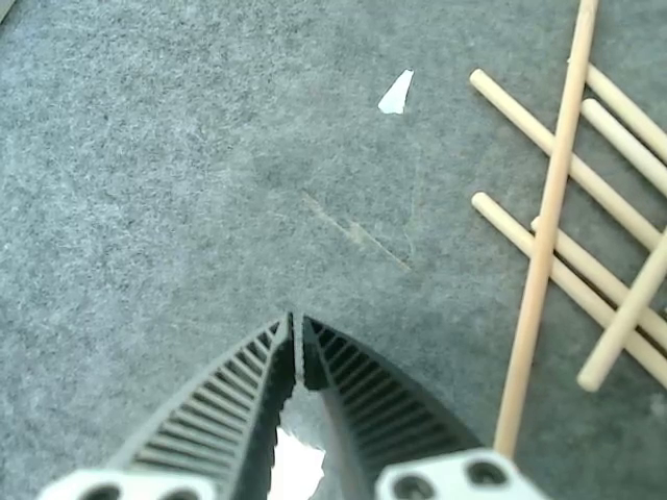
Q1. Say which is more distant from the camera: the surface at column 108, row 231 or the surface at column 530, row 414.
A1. surface at column 108, row 231

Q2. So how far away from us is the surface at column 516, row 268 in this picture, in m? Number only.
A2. 0.14

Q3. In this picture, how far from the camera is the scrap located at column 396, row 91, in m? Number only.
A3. 0.15

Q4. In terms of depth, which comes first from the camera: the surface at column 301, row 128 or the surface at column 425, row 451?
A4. surface at column 425, row 451

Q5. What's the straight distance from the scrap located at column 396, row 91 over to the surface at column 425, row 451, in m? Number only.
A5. 0.11

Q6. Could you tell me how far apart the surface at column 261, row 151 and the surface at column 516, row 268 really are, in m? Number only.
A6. 0.09

